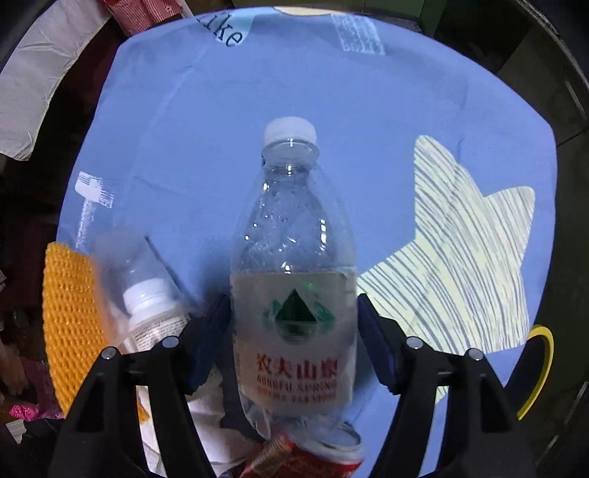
(1) Quick check: the plastic bottle at (293, 257) wider than 140 millimeters? True or false?
Solution: false
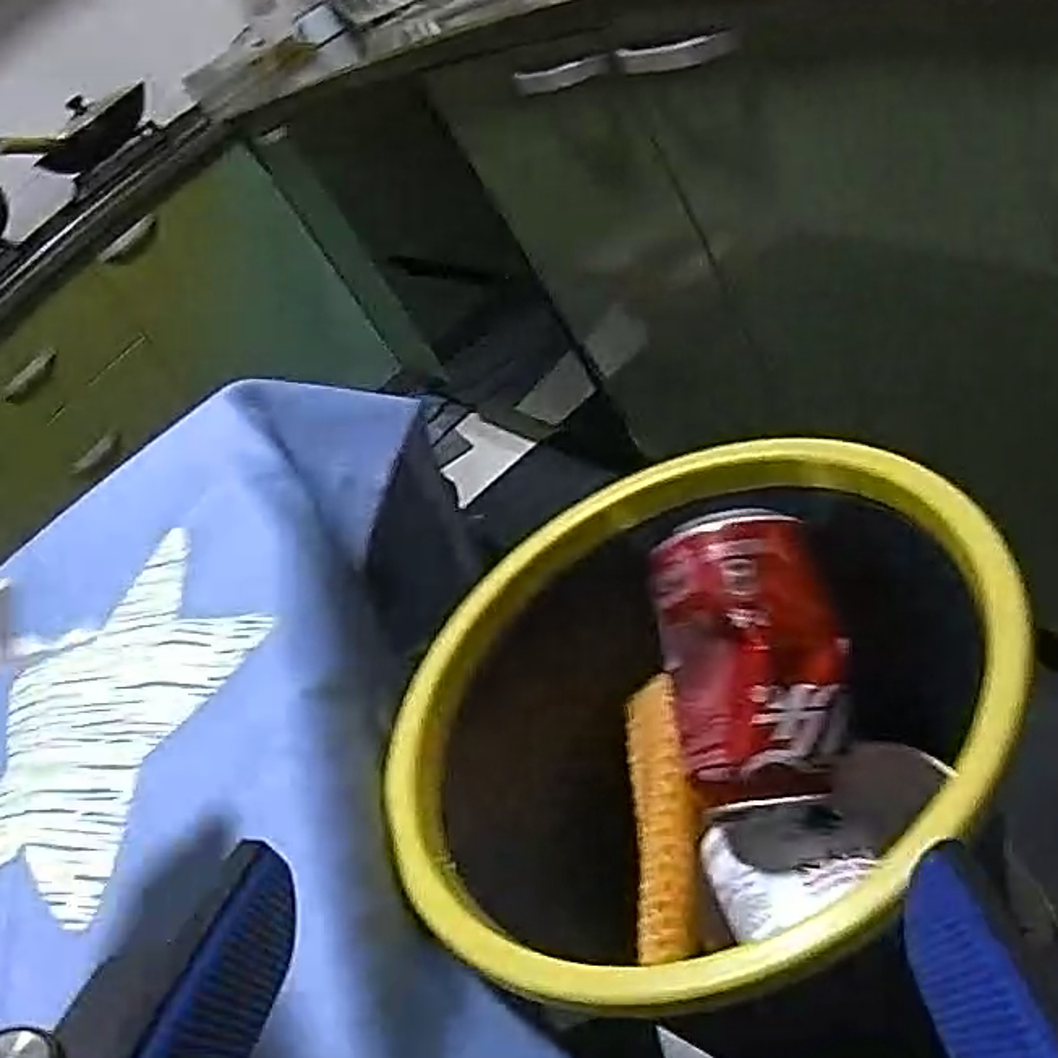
(2) Quick check: the crushed red can wider than 30 millimeters? True or false?
Solution: true
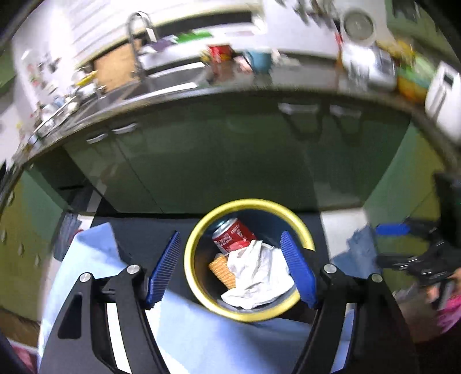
(3) Quick check: the can at (231, 235) wider than 200 millimeters? True or false?
Solution: false
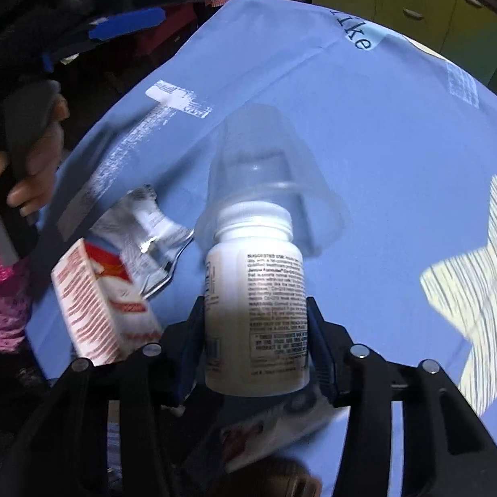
(4) Quick check: the white bottle wider than 70 millimeters? True or false?
Solution: false
